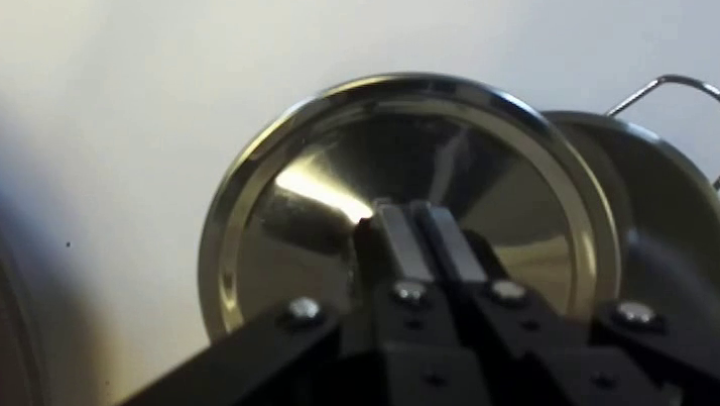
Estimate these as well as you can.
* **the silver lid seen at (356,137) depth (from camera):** 18.1 cm
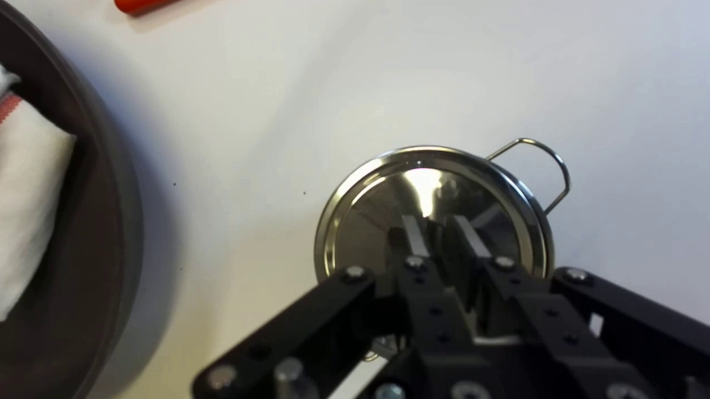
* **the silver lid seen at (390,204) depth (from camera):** 20.2 cm
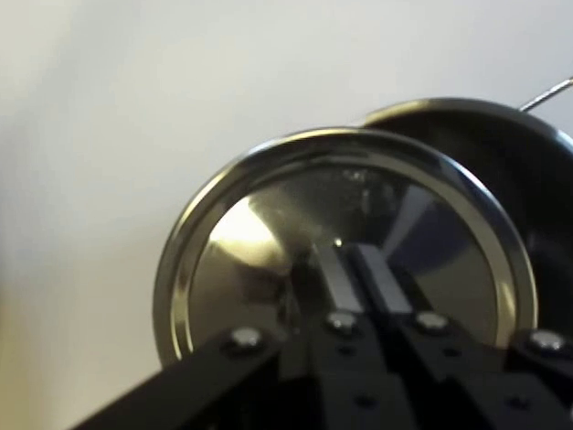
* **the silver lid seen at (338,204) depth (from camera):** 18.4 cm
